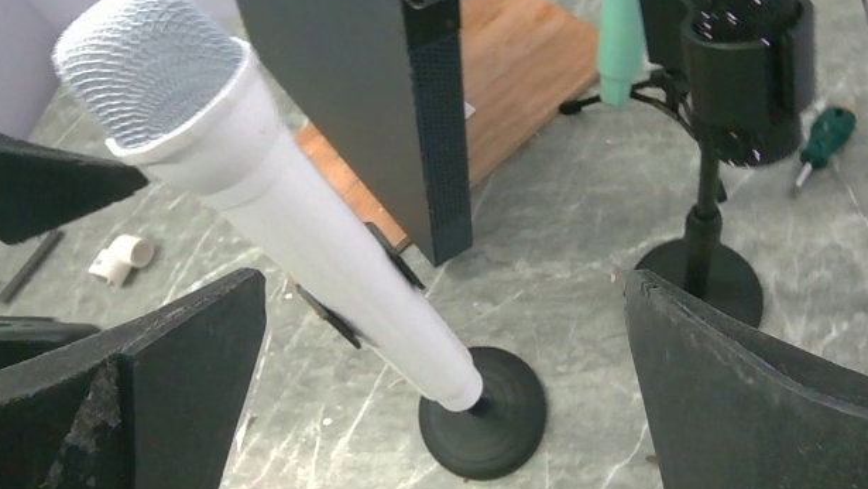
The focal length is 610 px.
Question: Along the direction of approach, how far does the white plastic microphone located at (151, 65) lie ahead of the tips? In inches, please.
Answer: 2.0

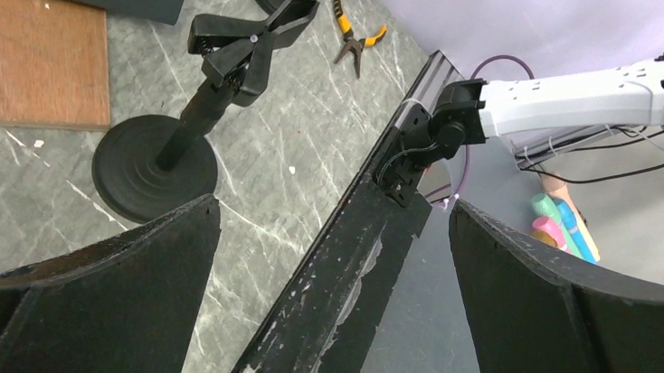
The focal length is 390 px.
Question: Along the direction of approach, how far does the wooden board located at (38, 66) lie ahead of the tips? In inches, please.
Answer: 7.4

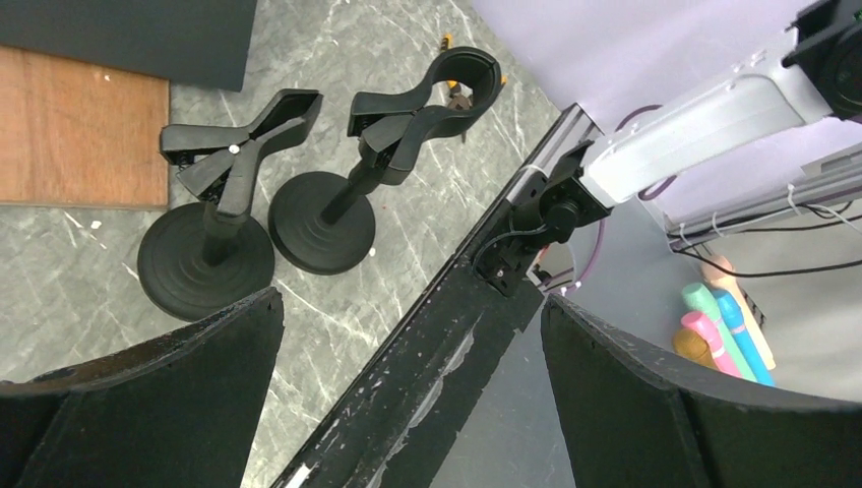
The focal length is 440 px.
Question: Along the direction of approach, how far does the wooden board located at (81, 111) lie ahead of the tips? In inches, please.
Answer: 9.2

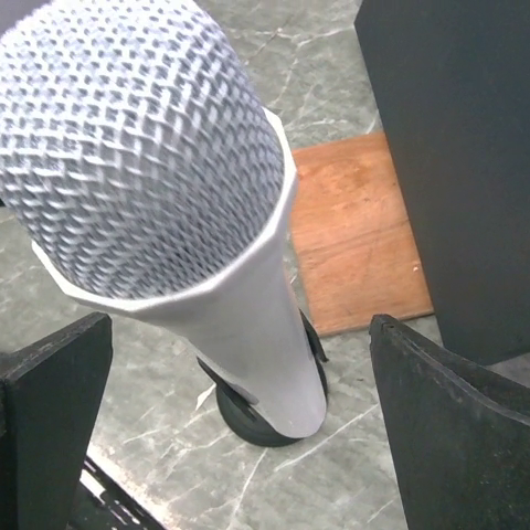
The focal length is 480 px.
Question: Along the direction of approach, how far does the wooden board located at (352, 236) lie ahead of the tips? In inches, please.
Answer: 10.7

